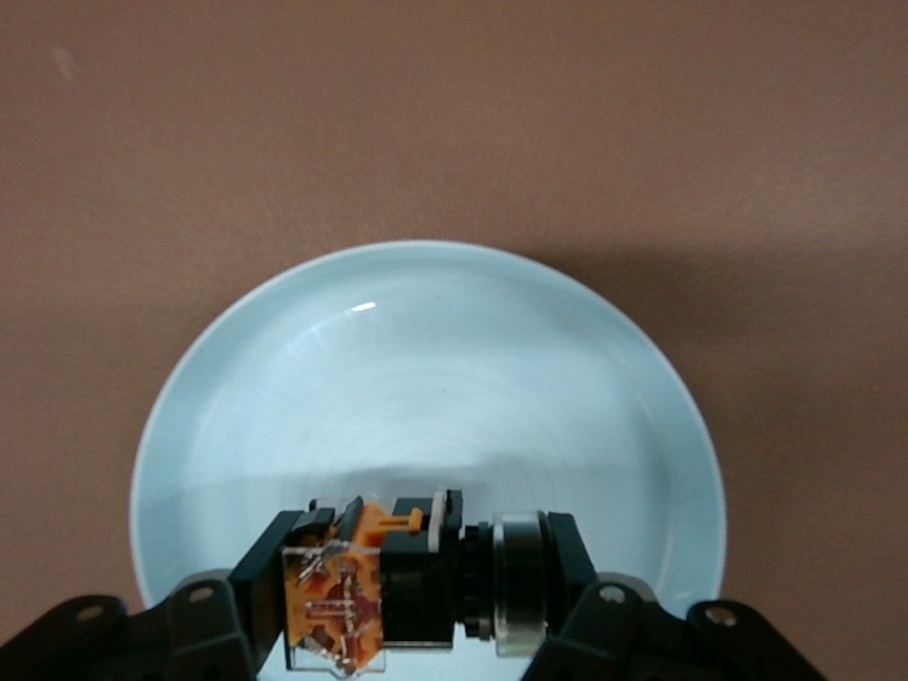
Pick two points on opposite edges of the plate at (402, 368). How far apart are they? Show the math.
Physical span ≈ 16.9 cm
Edge pixels: (150, 419), (707, 431)
Apparent span = √((707 − 150)² + (431 − 419)²) = 557 px
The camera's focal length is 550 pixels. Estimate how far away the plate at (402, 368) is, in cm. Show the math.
Depth = focal length × physical span ÷ apparent span = 550 × 16.9 ÷ 557 = 16.7 cm
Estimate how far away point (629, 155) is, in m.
0.173
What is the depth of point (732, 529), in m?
0.188
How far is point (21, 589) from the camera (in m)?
0.198
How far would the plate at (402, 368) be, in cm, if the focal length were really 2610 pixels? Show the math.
Depth = focal length × physical span ÷ apparent span = 2610 × 16.9 ÷ 557 = 79.2 cm
